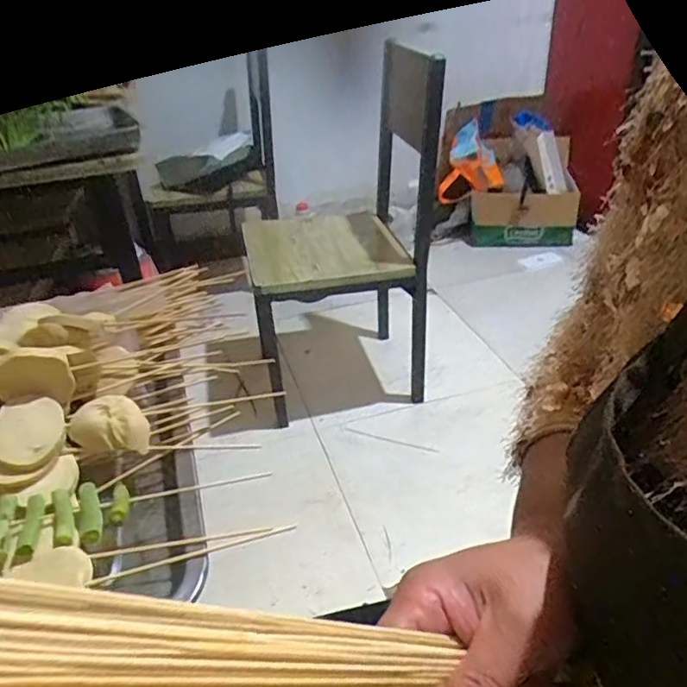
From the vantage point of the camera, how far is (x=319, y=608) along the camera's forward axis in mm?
1177

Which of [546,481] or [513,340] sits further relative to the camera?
[513,340]

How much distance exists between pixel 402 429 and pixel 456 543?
0.382m

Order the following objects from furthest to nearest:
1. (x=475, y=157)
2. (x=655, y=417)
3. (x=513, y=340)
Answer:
(x=475, y=157), (x=513, y=340), (x=655, y=417)

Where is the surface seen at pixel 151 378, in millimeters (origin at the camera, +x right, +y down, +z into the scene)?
(-512, 93, 1590)

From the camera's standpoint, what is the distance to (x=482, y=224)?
2283mm

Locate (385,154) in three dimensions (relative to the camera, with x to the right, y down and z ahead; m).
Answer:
(0.109, -0.494, 1.556)

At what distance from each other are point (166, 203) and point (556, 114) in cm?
160.1

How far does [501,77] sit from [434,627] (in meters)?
1.611

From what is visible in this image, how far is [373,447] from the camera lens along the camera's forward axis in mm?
1482

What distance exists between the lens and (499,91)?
5.334 feet

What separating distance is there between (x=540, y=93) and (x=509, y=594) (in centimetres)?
245.8

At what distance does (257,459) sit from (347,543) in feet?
0.975

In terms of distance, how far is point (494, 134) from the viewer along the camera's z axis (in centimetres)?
221.7

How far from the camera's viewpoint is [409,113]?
51.84 inches

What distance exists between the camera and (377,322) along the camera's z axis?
194.7cm

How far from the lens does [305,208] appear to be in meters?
2.007

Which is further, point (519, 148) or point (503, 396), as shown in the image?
point (519, 148)

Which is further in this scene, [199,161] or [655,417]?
[199,161]

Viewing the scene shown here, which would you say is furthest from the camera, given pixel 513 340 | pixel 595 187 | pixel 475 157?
pixel 595 187

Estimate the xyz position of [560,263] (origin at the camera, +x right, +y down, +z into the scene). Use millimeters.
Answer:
(818, -301, 2248)

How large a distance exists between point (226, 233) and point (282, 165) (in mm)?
317

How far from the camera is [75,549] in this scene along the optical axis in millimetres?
315
